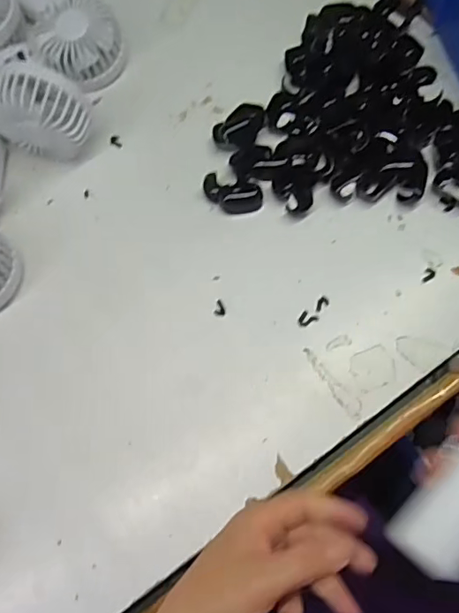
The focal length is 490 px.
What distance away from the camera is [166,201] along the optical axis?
0.503 meters

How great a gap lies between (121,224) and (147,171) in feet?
0.212

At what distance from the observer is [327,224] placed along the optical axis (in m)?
0.480

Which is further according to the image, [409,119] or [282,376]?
[409,119]

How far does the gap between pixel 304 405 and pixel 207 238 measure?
7.27 inches

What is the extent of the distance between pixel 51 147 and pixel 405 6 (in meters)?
0.413

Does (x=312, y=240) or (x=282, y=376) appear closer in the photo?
(x=282, y=376)

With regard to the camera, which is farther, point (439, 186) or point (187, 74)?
point (187, 74)

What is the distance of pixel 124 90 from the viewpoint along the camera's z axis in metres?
0.556

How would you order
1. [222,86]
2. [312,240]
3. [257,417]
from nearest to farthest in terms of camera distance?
1. [257,417]
2. [312,240]
3. [222,86]

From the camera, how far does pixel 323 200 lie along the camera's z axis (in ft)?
1.595

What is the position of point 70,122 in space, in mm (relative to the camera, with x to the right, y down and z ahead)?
(-143, -164, 467)

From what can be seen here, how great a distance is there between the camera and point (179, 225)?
0.492 metres

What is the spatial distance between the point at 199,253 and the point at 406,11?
0.359 metres

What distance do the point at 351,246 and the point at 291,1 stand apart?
1.050ft

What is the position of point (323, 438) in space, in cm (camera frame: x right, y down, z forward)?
(8.0, 11.2, 40.8)

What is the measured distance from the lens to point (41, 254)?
0.479 m

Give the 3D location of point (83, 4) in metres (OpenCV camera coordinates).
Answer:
(-0.148, -0.304, 0.537)

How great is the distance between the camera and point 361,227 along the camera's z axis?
0.479 metres

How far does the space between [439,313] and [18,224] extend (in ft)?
1.332

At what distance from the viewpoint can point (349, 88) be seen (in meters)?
0.517

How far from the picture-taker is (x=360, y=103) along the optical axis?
1.643 feet

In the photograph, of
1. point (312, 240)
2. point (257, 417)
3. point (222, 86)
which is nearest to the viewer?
point (257, 417)
